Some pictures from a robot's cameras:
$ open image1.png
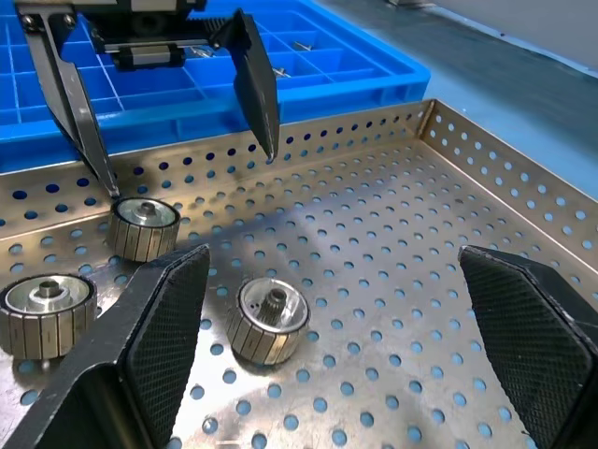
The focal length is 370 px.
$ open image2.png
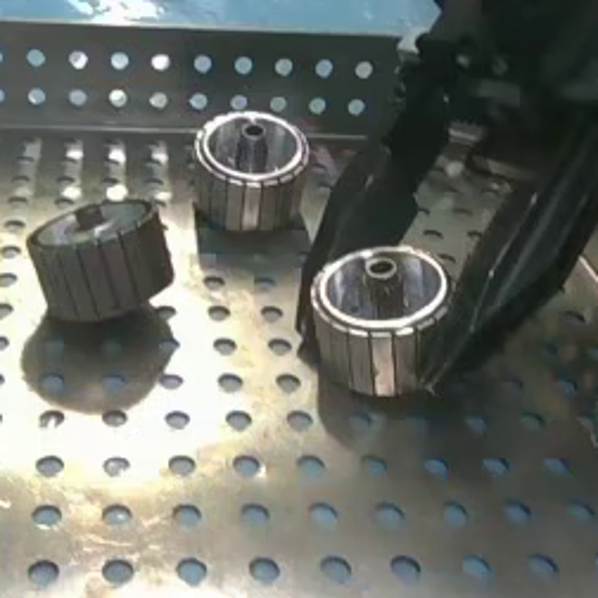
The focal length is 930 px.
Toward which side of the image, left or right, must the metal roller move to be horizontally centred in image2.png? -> right
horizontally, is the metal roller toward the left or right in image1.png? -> left
